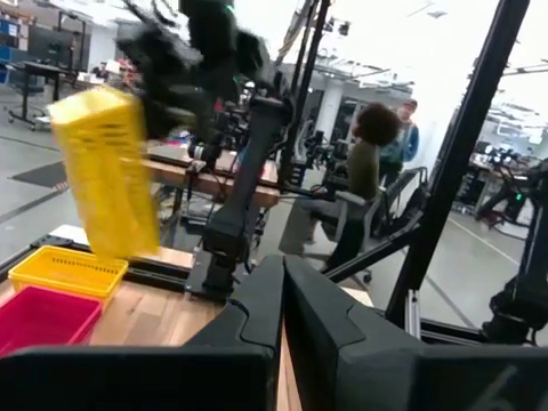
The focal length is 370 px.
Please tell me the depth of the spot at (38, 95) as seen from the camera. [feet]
17.5 feet.

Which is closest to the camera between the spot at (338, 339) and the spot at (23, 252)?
The spot at (338, 339) is closest.

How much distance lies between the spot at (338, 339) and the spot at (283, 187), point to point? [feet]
Roughly 5.7 feet.

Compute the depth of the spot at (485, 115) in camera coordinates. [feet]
Roughly 2.1 feet from the viewpoint.

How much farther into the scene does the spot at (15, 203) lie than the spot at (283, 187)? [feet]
My estimate is 3.7 feet.

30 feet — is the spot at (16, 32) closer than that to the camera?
yes

